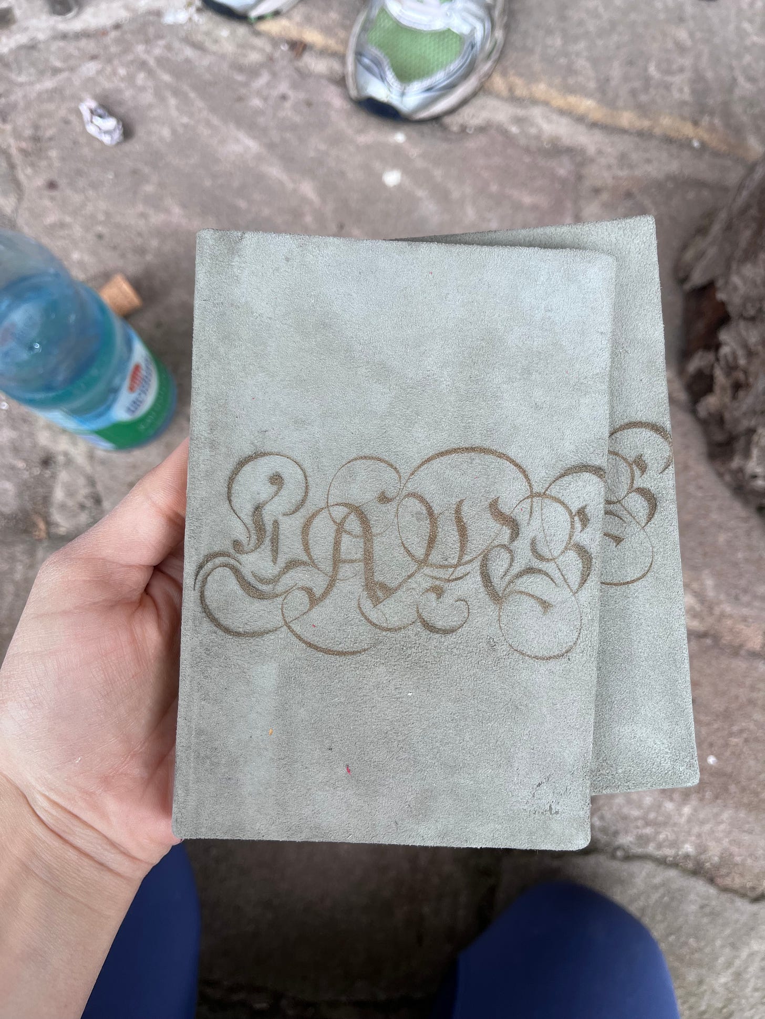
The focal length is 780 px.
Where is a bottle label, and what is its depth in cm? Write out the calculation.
Pixel: (128, 405)
Edge pixels: (89, 440), (167, 371)
Size in the image = sqrt((167 - 89)**2 + (440 - 371)**2) = 104 px
Actual size ~ 6.5 cm
Depth = focal length * actual size / size in the image = 780 * 6.5 / 104 = 48.8 cm
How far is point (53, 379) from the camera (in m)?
0.445
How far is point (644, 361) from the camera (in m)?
0.378
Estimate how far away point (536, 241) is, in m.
0.378
